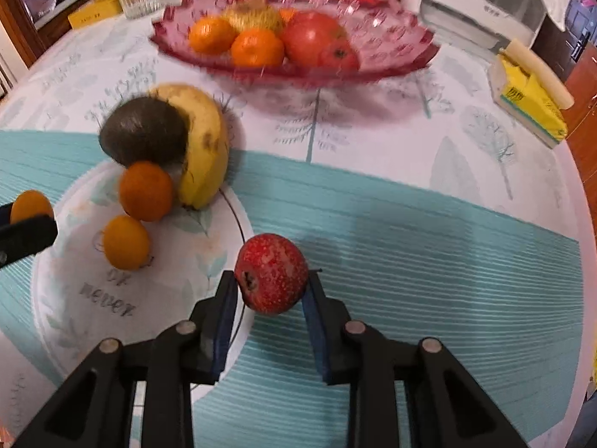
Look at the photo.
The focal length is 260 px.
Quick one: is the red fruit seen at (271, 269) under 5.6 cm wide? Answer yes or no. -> Yes
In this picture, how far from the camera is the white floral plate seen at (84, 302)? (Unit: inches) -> Approx. 5.8 in
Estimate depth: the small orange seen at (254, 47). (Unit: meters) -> Approx. 0.184 m
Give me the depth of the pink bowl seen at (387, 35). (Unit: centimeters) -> Approx. 21.8 cm
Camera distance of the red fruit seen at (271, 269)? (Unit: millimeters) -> Approx. 99 mm
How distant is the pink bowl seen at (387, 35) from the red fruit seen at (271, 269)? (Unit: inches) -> Approx. 11.0 in
